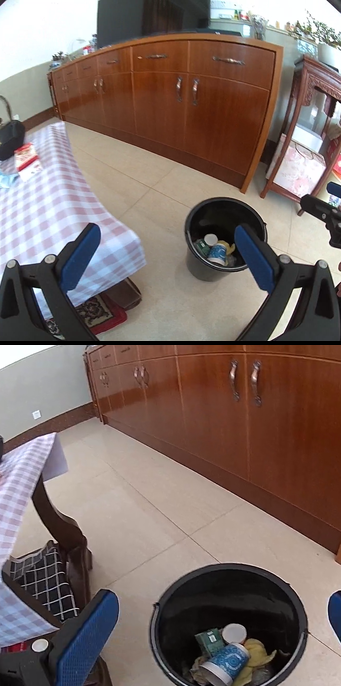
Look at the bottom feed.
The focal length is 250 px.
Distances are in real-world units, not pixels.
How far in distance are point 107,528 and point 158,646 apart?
711mm

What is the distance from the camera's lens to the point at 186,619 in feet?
1.512

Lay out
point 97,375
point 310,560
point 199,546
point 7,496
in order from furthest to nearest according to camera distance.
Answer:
point 97,375, point 199,546, point 310,560, point 7,496

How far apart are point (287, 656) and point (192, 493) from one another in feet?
2.562

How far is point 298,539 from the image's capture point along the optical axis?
2.423 feet

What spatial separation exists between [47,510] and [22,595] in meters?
0.441

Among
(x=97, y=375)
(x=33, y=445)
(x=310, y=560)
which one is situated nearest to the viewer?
(x=33, y=445)

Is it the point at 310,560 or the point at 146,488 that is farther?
the point at 146,488

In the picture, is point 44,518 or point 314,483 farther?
point 44,518

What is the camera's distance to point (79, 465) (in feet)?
5.247

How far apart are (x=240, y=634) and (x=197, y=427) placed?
2.610 feet

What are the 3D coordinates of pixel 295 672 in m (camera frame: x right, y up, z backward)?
(0.262, -0.359, -0.433)

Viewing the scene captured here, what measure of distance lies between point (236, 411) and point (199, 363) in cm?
23.7

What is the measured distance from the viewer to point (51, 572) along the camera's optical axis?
678 millimetres

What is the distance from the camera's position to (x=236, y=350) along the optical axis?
23.92 inches

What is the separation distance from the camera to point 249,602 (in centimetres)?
45.6

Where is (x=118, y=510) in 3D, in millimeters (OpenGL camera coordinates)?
(-227, 23, -1077)

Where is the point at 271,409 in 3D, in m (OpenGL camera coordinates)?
(0.267, 0.297, -0.613)

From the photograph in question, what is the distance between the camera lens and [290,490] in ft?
2.296

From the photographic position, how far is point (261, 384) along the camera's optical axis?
0.596m

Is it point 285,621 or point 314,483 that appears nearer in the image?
point 285,621

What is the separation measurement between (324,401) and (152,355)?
0.863 meters

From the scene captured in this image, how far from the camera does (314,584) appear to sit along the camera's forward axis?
597mm
